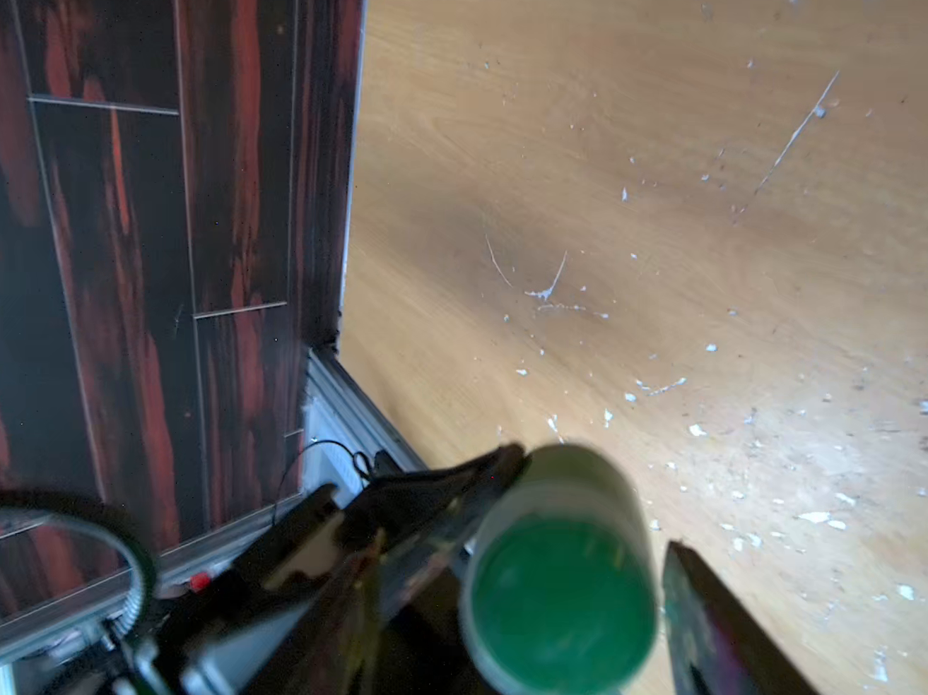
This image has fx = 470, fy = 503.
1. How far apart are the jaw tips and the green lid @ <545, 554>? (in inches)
0.7 inches away.
